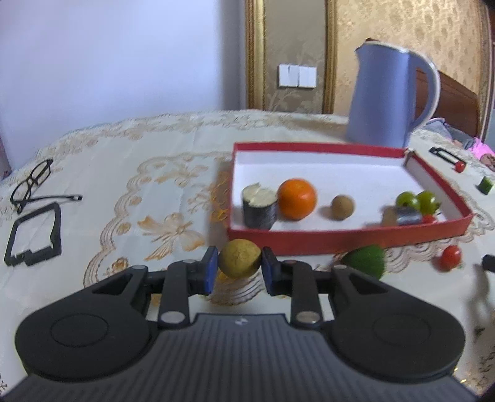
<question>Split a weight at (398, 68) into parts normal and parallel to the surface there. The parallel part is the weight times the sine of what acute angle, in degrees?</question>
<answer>84</answer>
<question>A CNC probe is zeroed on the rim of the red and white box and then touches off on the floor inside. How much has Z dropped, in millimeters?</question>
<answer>31</answer>
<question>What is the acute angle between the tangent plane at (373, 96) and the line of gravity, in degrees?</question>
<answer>6</answer>
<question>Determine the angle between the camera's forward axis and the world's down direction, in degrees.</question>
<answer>55</answer>
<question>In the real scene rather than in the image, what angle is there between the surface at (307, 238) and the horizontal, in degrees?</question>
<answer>88</answer>
